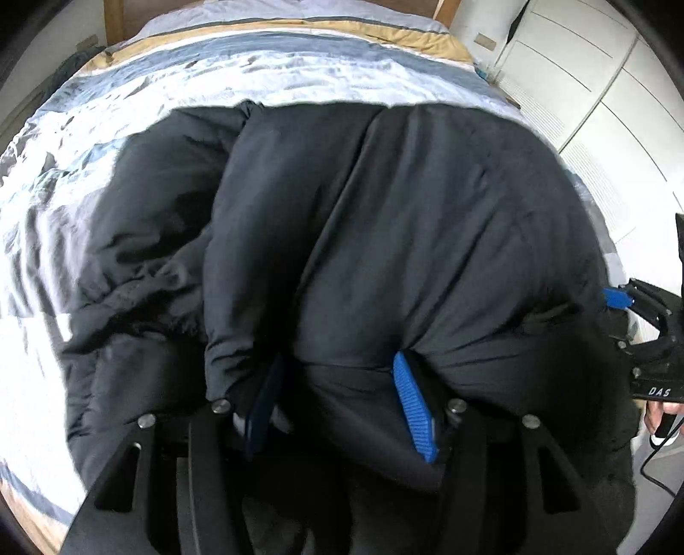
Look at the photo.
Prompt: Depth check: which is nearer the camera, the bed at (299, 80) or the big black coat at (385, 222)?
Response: The nearer one is the big black coat.

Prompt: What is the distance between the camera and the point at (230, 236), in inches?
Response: Roughly 3.8 in from the viewpoint.

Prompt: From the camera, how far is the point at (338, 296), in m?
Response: Roughly 0.102 m from the viewpoint.

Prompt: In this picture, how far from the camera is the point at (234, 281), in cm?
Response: Its depth is about 9.5 cm.

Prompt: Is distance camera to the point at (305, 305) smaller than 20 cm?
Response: yep

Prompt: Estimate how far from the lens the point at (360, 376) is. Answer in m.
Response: Around 0.111 m.

